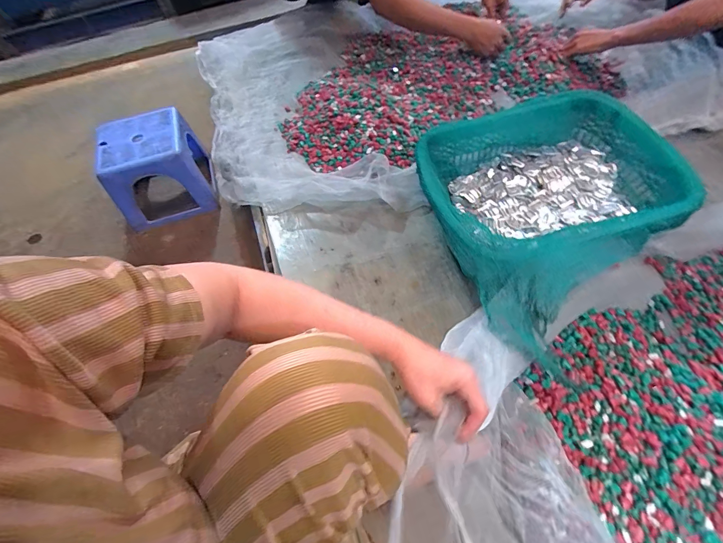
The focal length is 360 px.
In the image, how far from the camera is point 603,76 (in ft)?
3.367

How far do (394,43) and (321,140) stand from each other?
1.758 ft

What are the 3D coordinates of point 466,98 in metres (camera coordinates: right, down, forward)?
(0.304, -0.500, 1.033)

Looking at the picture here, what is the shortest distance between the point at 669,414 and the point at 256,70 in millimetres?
1310

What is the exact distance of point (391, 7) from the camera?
1.165 metres

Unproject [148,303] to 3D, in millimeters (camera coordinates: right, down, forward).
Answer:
(-140, 21, 235)

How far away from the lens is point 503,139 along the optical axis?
30.84 inches

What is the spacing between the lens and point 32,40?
5.311ft

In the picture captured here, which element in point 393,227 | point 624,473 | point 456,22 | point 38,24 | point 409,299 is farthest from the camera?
point 38,24

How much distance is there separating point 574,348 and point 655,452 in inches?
6.96

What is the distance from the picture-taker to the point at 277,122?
3.391 ft

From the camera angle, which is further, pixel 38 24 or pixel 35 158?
pixel 38 24

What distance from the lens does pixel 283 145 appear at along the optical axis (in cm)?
95.9

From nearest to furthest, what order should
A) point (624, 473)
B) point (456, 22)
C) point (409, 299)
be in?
point (624, 473)
point (409, 299)
point (456, 22)

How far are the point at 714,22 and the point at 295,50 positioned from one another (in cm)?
108.3

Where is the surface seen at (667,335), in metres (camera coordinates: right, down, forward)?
(0.554, 0.117, 0.646)

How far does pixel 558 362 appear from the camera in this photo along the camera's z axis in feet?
2.001

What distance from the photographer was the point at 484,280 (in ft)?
1.892

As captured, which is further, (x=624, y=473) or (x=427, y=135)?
(x=427, y=135)

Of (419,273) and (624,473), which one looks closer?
(624,473)

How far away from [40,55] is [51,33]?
0.339 metres

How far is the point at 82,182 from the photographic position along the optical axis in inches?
47.50

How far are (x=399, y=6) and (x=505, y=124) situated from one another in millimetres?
700
